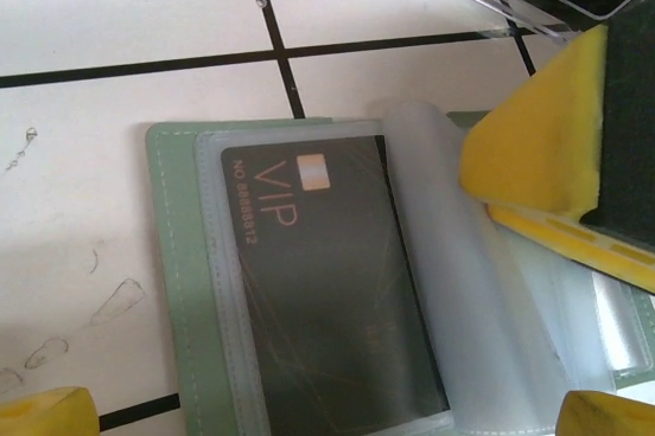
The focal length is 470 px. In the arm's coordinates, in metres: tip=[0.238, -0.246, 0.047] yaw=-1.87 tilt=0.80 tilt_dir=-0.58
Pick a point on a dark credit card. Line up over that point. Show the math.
Dark credit card: pixel (348, 369)
Going straight down, the gripper lands at: (293, 406)
Error right in the image ≈ 0.015 m
Error up in the image ≈ 0.009 m
Image right, in the arm's axes = (cos(yaw), sin(yaw)) = (cos(-1.87), sin(-1.87)) = (-0.295, -0.956)
Image up, in the arm's axes = (-sin(yaw), cos(yaw)) = (0.956, -0.295)
Move = error right × image right + error up × image up = 0.015 × (-0.295, -0.956) + 0.009 × (0.956, -0.295) = (0.004, -0.017) m
New position = tip + move = (0.238, -0.246) + (0.004, -0.017) = (0.242, -0.263) m
Distance to move = √(0.004² + (-0.017)²) = 0.017 m
Lined up before the move (within 0.02 m)? 0.017 < 0.02, so yes
